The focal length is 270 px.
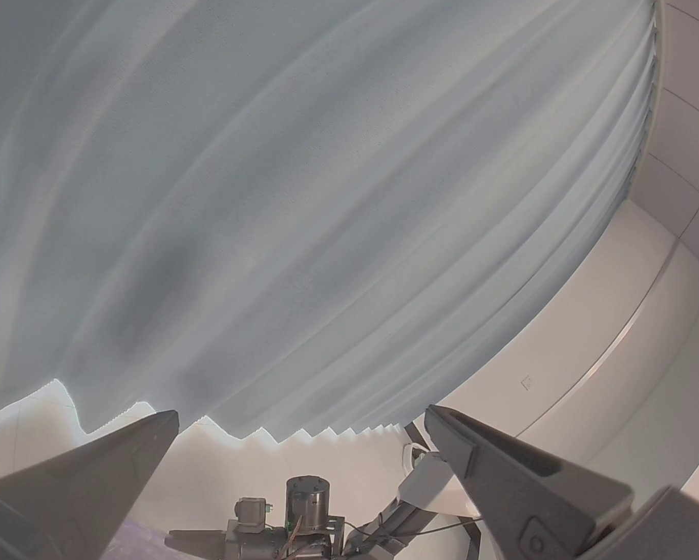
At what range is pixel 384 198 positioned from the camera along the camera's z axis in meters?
0.429

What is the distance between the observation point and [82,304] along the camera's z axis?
25.8 centimetres

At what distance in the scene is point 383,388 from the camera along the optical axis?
960mm

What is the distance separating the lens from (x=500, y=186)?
51.1cm

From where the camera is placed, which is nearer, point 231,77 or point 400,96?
point 231,77

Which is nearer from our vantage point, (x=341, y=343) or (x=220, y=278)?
(x=220, y=278)

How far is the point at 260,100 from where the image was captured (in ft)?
0.831

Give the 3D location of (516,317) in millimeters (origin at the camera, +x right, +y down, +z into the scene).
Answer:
(886, 188, 1309)

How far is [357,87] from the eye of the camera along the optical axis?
251 mm

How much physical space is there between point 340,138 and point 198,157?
16.3 centimetres

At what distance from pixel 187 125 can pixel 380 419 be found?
1417mm

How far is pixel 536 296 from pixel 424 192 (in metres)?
1.257

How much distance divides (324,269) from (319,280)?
2.0 cm

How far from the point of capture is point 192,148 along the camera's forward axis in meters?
0.238

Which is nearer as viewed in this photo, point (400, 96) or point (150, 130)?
point (150, 130)

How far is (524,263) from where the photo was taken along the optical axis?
843 mm

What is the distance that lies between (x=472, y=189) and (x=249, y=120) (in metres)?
0.355

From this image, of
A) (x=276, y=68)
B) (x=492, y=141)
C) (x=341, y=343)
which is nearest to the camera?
(x=276, y=68)

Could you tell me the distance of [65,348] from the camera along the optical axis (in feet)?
0.899

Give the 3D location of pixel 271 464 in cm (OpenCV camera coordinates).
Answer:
(-23.0, 60.4, 72.7)

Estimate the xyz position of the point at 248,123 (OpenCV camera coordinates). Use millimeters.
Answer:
(-107, -179, 259)

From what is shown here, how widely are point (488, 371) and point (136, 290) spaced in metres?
2.136

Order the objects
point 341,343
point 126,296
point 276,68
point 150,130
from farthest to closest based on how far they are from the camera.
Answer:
point 341,343 > point 126,296 > point 276,68 > point 150,130
